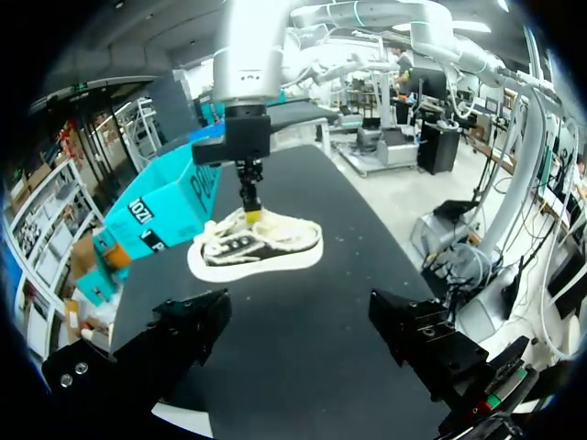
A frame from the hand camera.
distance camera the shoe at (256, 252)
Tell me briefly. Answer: Roughly 11.7 in from the viewpoint.
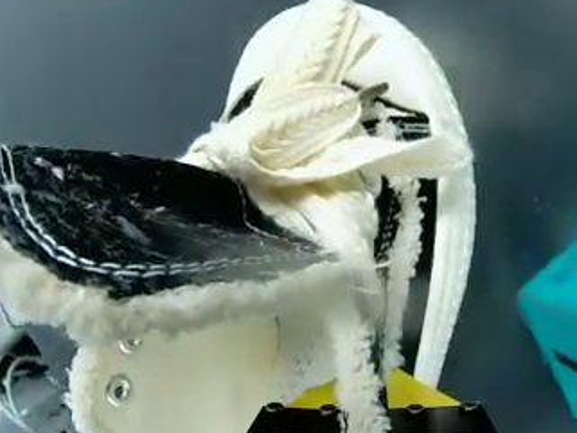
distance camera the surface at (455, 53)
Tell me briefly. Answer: Roughly 10.5 in from the viewpoint.
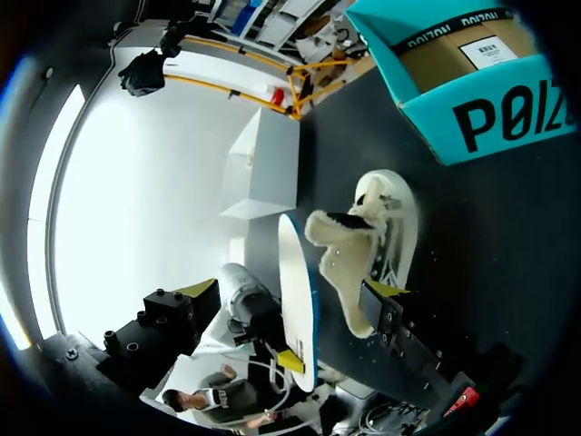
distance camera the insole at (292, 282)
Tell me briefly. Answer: Roughly 8.0 in from the viewpoint.
